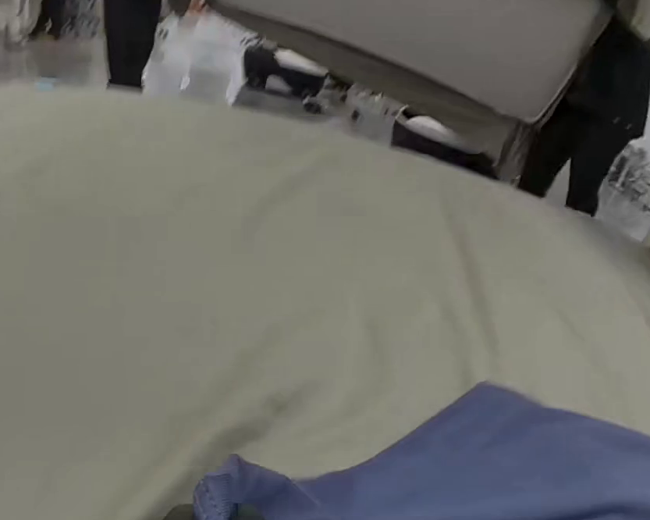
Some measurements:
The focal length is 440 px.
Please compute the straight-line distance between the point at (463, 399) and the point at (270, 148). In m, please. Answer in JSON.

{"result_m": 0.504}

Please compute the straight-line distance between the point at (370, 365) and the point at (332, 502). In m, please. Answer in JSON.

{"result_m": 0.135}

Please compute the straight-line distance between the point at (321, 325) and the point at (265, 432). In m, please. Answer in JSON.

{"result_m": 0.116}

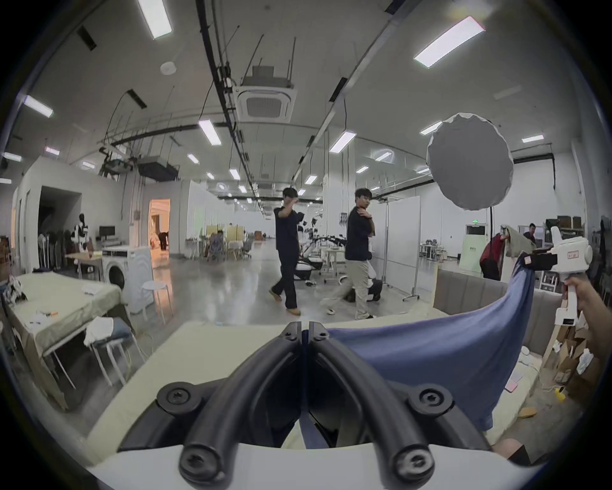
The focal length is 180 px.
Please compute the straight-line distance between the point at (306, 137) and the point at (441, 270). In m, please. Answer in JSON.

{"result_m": 7.305}

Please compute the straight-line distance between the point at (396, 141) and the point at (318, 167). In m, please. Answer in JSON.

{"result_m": 3.698}

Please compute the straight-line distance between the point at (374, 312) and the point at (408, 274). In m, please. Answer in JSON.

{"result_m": 1.140}

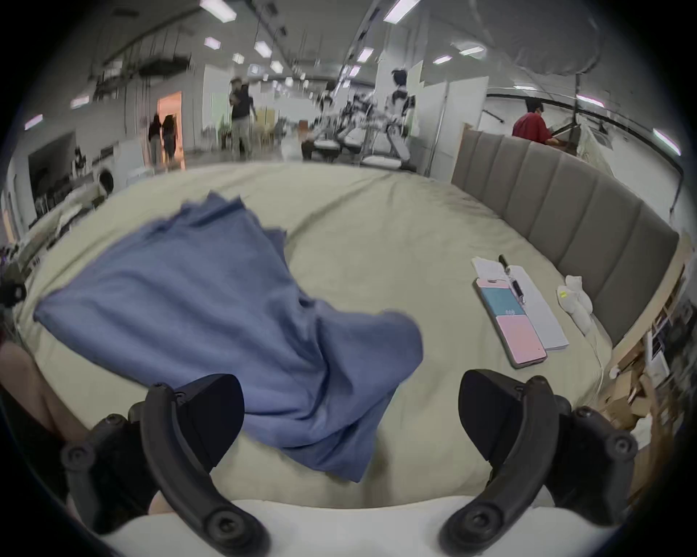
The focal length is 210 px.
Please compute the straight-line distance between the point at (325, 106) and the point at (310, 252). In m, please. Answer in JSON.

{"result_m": 3.957}

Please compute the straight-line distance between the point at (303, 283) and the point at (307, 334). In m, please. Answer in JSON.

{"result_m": 0.095}

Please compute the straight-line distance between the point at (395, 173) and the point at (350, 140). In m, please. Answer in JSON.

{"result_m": 4.461}

